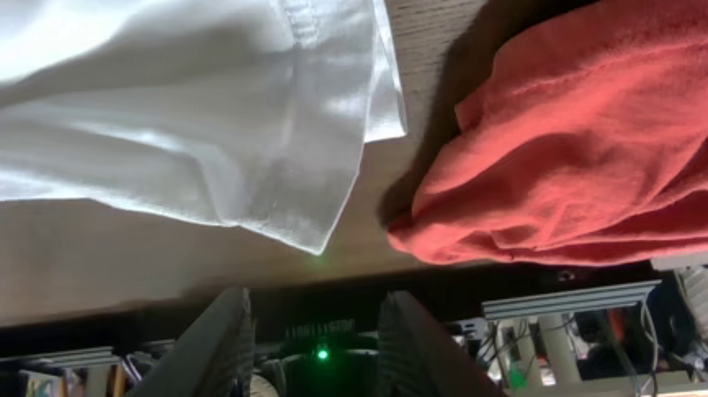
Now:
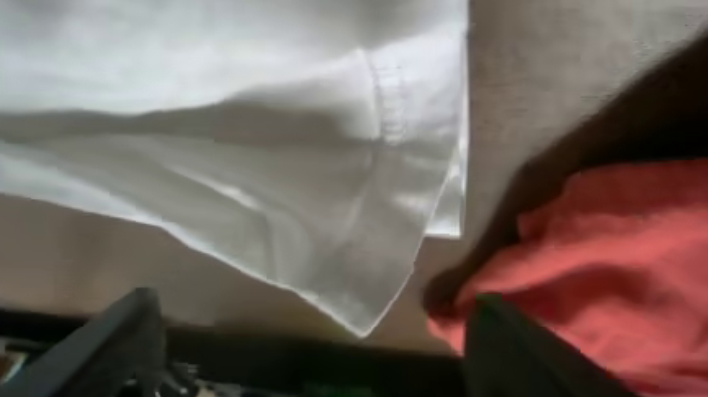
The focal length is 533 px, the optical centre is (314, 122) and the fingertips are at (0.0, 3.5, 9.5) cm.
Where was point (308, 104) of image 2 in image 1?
[206, 19]
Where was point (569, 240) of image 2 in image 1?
[508, 117]
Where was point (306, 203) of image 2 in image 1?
[230, 130]
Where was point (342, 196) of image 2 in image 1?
[269, 118]
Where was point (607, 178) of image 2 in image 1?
[534, 38]
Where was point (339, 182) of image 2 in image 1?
[261, 102]
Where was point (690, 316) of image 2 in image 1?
[633, 166]
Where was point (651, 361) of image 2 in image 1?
[603, 225]
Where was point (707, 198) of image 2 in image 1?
[633, 34]
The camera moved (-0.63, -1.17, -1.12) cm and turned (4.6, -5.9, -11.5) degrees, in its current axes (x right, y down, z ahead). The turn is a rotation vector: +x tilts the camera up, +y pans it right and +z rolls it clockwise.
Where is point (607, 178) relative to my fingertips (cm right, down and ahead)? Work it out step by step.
Match in image 1: (534, 38)
Lens distortion: small
Without the rotation = (534, 38) rotated by (-4.6, 5.9, 11.5) degrees = (608, 131)
Shift in y = 131 - 178 = -47 px
Pixels from centre = 131 - 122 = 9 px
Depth = (focal length * move down - pixels from centre * move ahead) / shift = (533 * (-1.17) - 9 * (-1.12)) / (-47) = (-623.61 - (-10.08)) / (-47) = -613.53 / (-47) = 13.1 cm
Right of the camera = (x - centre x) * depth / focal length = (607 - 314) * 13.1 / 533 = 7.2 cm
Down from the camera = (y - centre y) * depth / focal length = (178 - 122) * 13.1 / 533 = 1.4 cm
From the fingertips = (right, down, depth) - fingertips = (7.2, 1.4, 13.1) - (0.0, 3.5, 9.5) = (7.2, -2.1, 3.6) cm
Between the fingers? no
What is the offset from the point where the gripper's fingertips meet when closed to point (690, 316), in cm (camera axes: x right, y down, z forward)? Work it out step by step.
Match in image 1: (633, 166)
Lens distortion: small
Without the rotation = (633, 166) rotated by (-4.6, 5.9, 11.5) degrees = (697, 288)
Shift in y = 288 - 316 = -28 px
Pixels from centre = 288 - 122 = 166 px
Depth = (focal length * move down - pixels from centre * move ahead) / shift = (533 * (-1.17) - 166 * (-1.12)) / (-28) = (-623.61 - (-185.92)) / (-28) = -437.69 / (-28) = 15.6 cm
Right of the camera ≈ 11.2 cm
Down from the camera ≈ 5.8 cm
From the fingertips = (right, down, depth) - fingertips = (11.2, 5.8, 15.6) - (0.0, 3.5, 9.5) = (11.2, 2.3, 6.1) cm
Between the fingers? no
